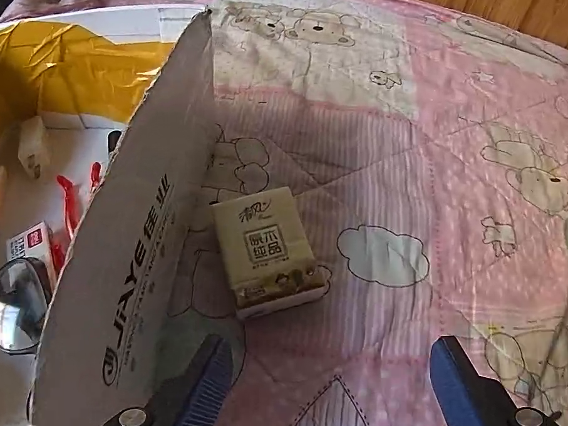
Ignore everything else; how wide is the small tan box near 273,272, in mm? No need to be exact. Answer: around 52 mm
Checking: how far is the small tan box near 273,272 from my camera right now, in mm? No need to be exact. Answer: around 222 mm
